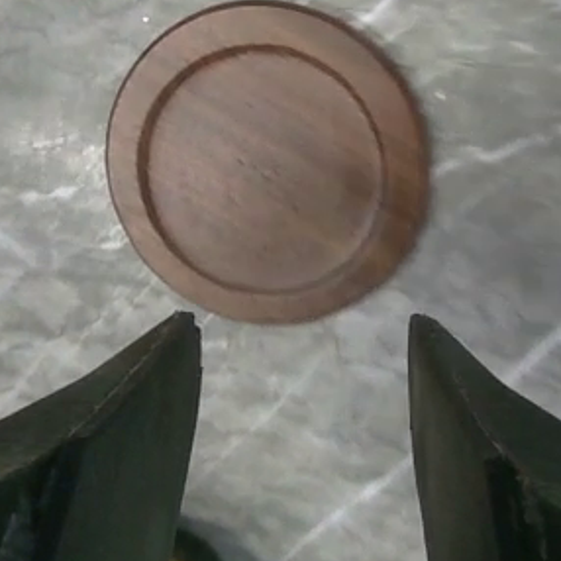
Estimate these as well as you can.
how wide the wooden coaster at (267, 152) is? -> 9.0 cm
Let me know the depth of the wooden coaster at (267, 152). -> 20.9 cm
